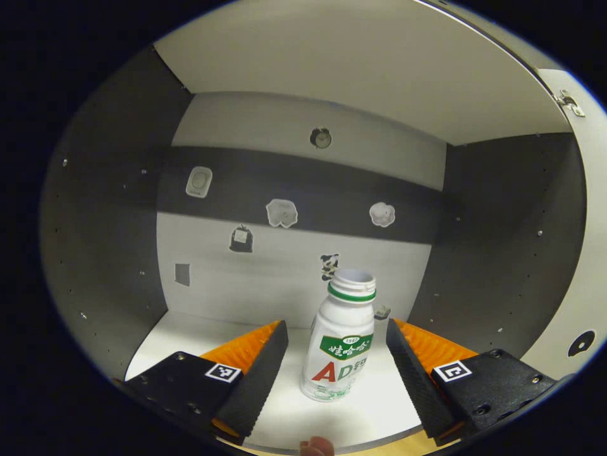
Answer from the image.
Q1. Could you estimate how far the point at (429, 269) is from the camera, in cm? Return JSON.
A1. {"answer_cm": 31.2}

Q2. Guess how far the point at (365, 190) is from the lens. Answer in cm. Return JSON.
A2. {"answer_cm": 28.7}

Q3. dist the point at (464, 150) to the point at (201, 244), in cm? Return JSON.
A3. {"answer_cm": 46.7}

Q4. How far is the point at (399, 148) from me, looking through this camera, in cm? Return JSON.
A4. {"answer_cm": 27.9}

